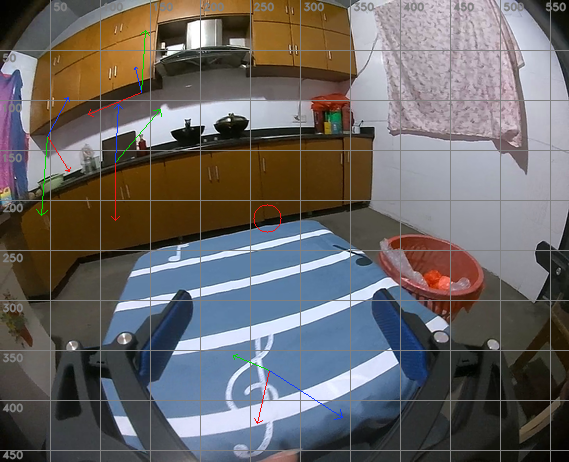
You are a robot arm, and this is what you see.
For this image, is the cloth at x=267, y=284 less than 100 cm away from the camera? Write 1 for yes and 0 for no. 1
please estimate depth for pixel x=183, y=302 ~10 cm
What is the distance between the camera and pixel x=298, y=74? ~186 cm
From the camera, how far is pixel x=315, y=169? ~185 cm
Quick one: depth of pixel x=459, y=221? ~122 cm
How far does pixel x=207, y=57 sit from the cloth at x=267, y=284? ~192 cm
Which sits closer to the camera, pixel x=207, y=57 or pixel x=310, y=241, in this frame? pixel x=310, y=241
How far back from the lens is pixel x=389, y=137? ~171 cm
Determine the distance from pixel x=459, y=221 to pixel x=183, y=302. ~175 cm
